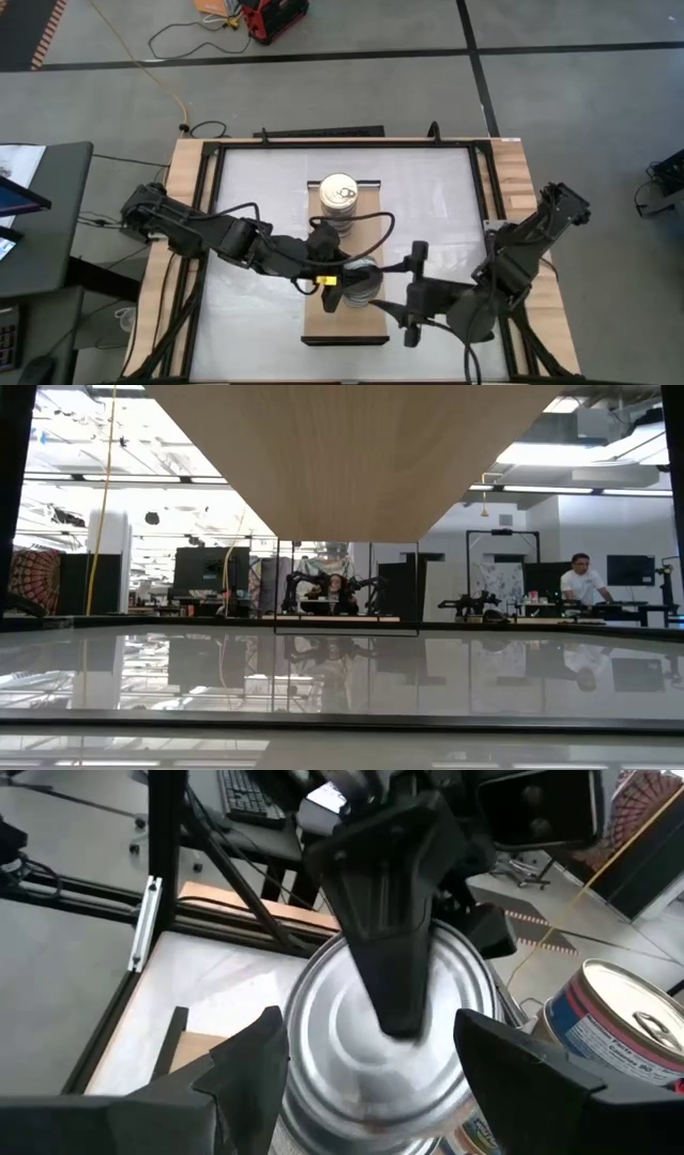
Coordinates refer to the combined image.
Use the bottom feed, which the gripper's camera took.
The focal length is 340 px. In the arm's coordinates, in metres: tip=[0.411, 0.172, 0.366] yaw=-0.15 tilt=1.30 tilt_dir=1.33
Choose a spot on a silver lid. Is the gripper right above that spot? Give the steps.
Silver lid: at (332, 1026)
Going straight down, the gripper lands at: (349, 1080)
Gap right in the image: about -0.008 m
Gap up in the image: about 0.023 m
Image right, in the arm's axes = (cos(yaw), sin(yaw)) = (cos(-0.15), sin(-0.15)) = (0.989, -0.149)
Image up, in the arm's axes = (-sin(yaw), cos(yaw)) = (0.149, 0.989)
Move = gap right * image right + gap up * image up = -0.008 * (0.989, -0.149) + 0.023 * (0.149, 0.989) = (-0.004, 0.024) m
New position = tip + move = (0.411, 0.172) + (-0.004, 0.024) = (0.407, 0.196) m
Length of the move = sqrt((-0.004)^2 + 0.024^2) = 0.024 m
Lined up (within 0.02 m)? 0.024 >= 0.02, so no
